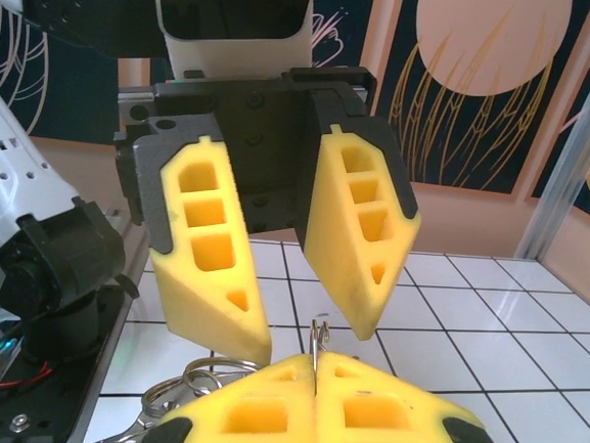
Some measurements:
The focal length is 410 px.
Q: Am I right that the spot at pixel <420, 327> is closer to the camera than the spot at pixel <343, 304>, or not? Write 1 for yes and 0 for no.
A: 0
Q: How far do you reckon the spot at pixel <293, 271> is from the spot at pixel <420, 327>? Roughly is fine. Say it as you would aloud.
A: nineteen centimetres
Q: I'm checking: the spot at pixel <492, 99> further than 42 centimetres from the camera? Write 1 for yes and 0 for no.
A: 1
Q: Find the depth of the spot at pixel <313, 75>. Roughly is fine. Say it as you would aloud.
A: sixteen centimetres
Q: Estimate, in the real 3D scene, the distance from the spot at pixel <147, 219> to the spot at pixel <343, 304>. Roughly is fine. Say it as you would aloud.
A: seven centimetres
